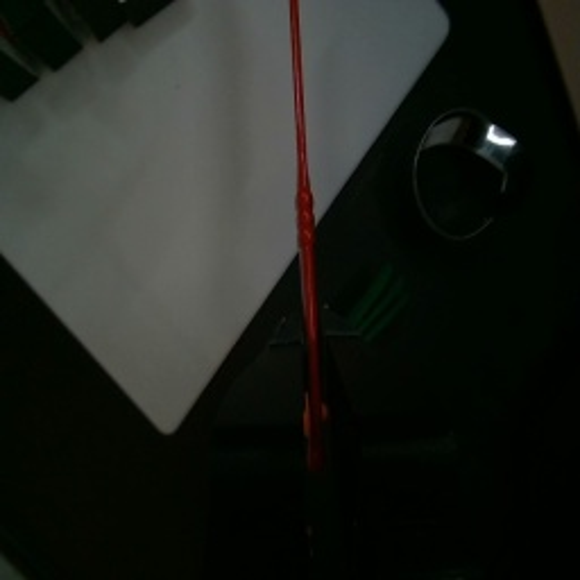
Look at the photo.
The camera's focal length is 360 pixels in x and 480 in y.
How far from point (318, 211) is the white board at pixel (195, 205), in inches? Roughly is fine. 3 in
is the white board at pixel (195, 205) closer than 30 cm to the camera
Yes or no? yes
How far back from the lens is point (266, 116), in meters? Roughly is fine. 0.22 m
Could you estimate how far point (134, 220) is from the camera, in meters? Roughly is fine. 0.23 m
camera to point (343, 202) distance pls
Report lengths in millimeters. 222 mm
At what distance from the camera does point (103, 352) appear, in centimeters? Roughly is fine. 24 cm
